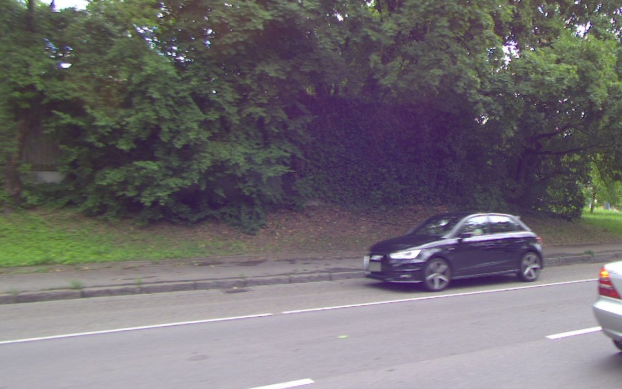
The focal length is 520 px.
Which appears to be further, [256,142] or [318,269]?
[256,142]

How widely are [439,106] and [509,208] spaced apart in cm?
568

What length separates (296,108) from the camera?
1624 cm

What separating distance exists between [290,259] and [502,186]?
12.7m

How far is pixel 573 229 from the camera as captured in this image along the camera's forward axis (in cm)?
1981

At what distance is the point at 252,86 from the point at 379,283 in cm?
613

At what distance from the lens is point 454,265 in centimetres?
936

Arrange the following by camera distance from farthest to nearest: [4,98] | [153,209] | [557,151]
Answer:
[557,151]
[153,209]
[4,98]

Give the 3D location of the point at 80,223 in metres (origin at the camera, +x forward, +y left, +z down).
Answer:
(13.38, 5.62, 0.68)

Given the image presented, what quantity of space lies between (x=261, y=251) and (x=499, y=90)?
7807 millimetres

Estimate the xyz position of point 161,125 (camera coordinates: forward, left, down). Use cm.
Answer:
(1255, 346, -154)

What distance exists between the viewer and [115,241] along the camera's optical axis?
42.0 feet

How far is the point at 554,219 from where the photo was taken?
20.7 m

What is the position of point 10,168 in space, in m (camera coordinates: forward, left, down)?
(13.07, 7.04, -0.58)

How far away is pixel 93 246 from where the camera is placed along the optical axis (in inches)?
480

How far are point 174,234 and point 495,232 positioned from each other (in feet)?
26.5

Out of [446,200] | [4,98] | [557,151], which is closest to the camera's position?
[4,98]

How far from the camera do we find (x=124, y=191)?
13067 millimetres

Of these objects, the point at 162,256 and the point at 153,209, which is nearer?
the point at 162,256

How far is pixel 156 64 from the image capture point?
1146 cm

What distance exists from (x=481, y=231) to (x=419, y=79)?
4087 millimetres

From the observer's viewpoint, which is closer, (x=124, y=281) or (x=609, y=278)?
(x=609, y=278)

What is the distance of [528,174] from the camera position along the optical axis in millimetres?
25857
